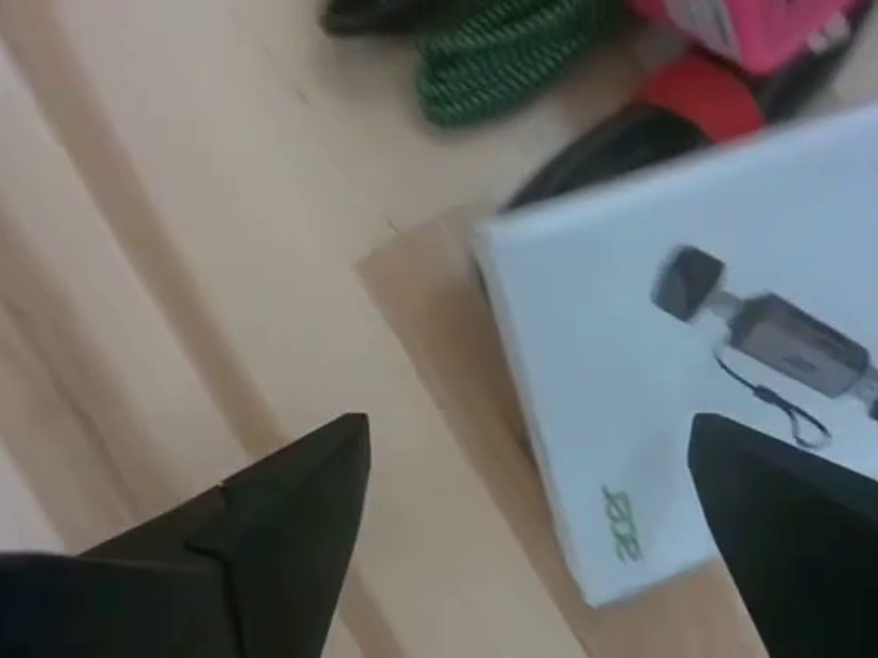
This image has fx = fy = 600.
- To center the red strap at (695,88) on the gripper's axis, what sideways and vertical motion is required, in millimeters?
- It's 37 millimeters right and 60 millimeters up in the gripper's frame.
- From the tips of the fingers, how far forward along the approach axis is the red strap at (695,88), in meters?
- Still 0.045 meters.
